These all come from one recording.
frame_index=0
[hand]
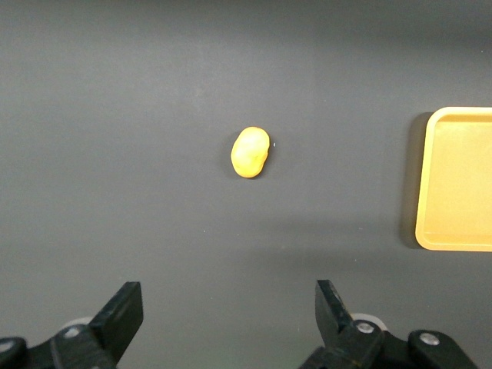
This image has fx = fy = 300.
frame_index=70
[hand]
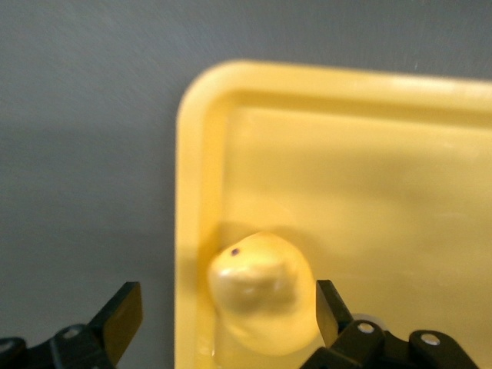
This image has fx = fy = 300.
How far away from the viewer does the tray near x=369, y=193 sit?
roughly 0.203 metres
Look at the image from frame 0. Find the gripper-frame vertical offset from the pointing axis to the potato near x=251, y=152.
0.092 metres up
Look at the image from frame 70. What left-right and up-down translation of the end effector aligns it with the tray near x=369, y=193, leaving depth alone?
0.093 metres to the right; 0.055 metres up
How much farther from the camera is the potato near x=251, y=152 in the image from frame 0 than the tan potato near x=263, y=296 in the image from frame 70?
0.345 metres
